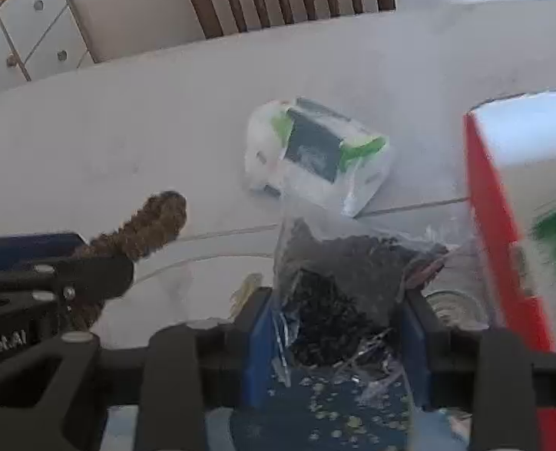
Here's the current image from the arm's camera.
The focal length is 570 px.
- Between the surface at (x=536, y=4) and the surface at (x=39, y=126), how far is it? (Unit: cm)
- Roughly 56.8 cm.
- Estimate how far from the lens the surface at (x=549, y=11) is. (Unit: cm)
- Roughly 51.7 cm.
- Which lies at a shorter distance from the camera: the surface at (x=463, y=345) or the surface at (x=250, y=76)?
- The surface at (x=463, y=345).
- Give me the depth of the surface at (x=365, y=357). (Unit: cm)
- Roughly 13.6 cm.
